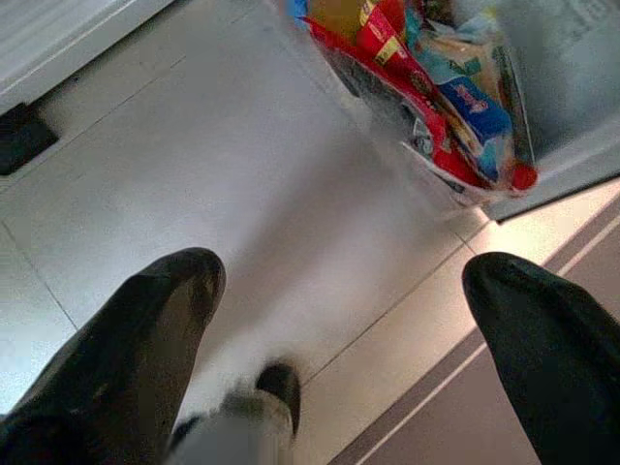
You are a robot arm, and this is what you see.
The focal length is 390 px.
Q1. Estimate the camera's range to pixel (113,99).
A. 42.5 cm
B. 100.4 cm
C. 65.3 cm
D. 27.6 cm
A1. C.

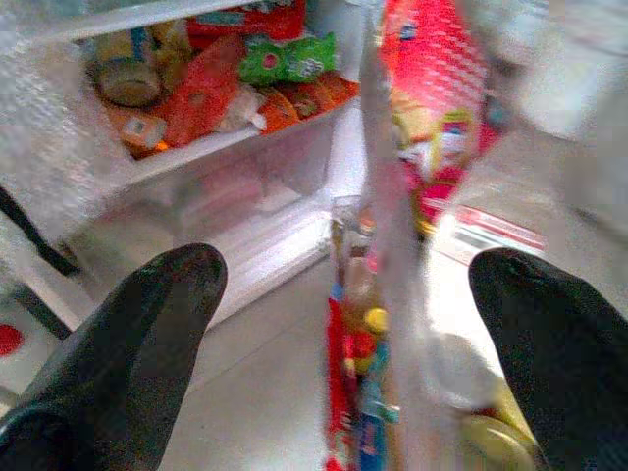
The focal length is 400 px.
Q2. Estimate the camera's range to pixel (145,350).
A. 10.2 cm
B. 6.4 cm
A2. B.

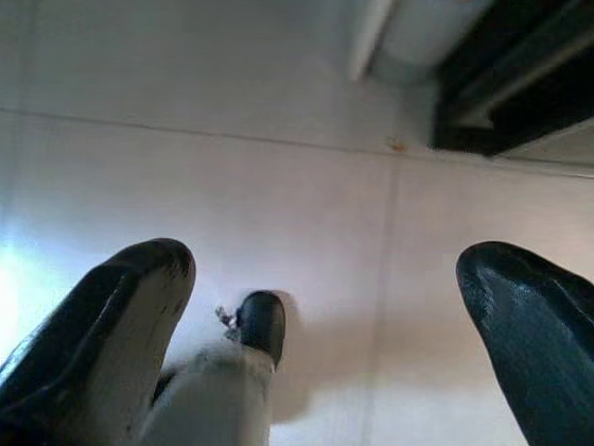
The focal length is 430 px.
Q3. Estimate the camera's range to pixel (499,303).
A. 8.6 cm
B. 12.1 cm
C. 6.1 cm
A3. A.

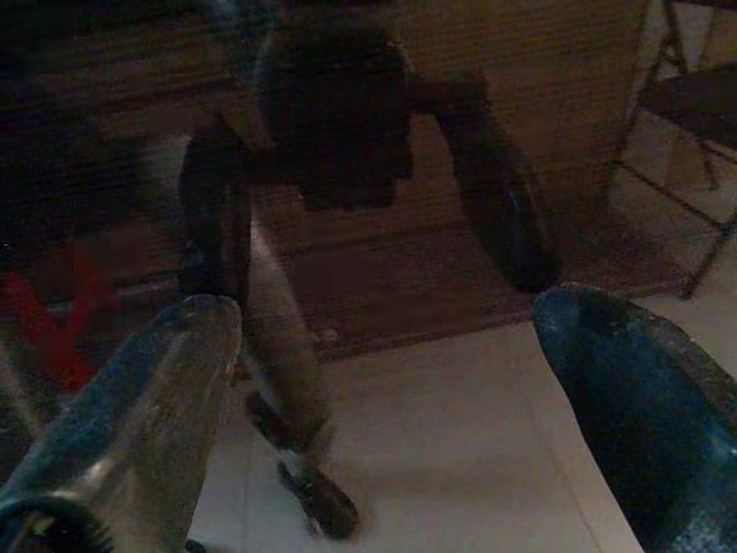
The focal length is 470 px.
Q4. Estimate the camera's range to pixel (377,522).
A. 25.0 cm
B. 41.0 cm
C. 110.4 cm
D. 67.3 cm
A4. D.

